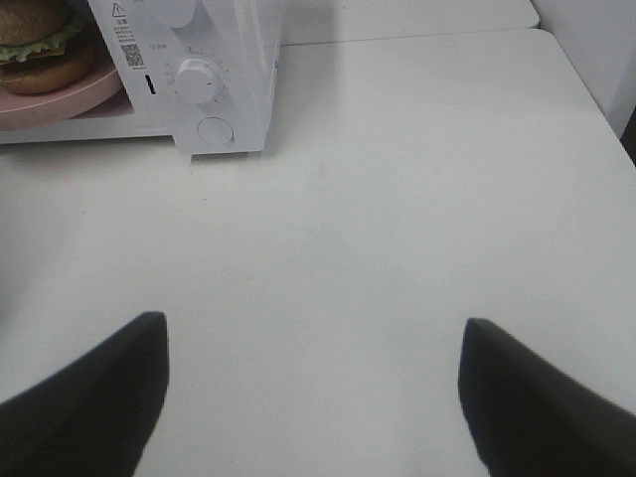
The planar move that aligns the end effector with the timer knob seen at (200,83) is 4 in to the left and 1 in up.
The camera is separated from the timer knob seen at (200,83) by 17 in.
